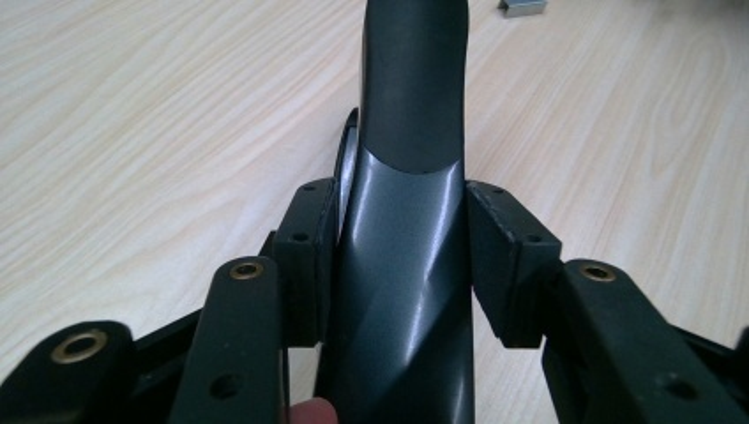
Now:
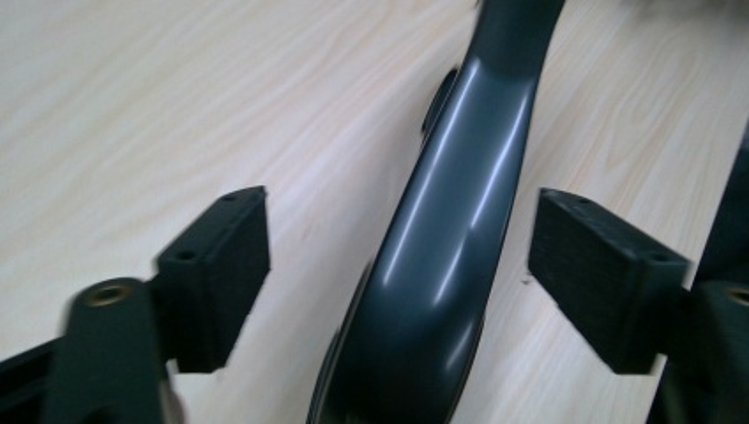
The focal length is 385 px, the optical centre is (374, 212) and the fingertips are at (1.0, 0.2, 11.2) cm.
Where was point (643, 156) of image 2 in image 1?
[689, 160]
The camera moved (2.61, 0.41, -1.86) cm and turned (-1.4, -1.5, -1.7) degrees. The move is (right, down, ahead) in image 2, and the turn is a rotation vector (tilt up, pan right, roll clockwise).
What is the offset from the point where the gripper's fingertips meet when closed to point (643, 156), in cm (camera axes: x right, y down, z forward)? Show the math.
In image 1: (689, 160)
Lens distortion: small
Without the rotation = (689, 160) rotated by (1.4, 1.5, 1.7) degrees = (709, 159)
Shift in x = 709 − 643 = 66 px
Pixels from centre = 709 − 374 = 335 px
Depth = (focal length × move right − pixels from centre × move ahead) / shift = (385 × 2.61 − 335 × (-1.86)) / 66 = (1004.85 − (-623.1)) / 66 = 1627.95 / 66 = 24.7 cm
Right of the camera ≈ 17.4 cm
Down from the camera ≈ -3.6 cm
From the fingertips = (right, down, depth) − fingertips = (17.4, -3.6, 24.7) − (1.0, 0.2, 11.2) = (16.4, -3.8, 13.5) cm
Between the fingers? no
